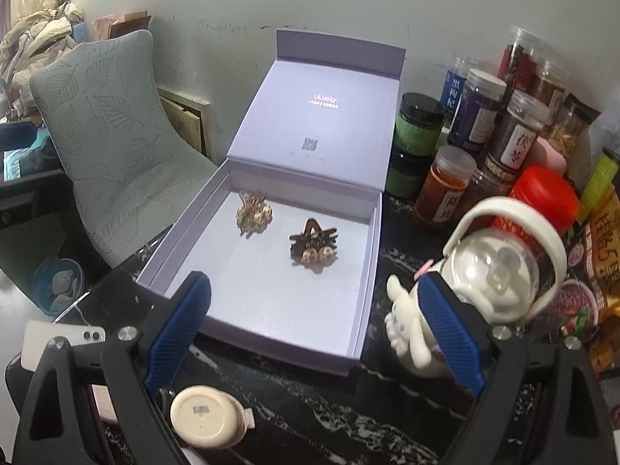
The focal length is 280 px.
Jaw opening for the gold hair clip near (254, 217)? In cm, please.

~4.9 cm

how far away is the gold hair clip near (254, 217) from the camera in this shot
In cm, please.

~35.8 cm

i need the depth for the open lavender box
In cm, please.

~30.1 cm

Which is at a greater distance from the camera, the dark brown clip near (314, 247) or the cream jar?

The dark brown clip

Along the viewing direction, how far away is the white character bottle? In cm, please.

~15.7 cm

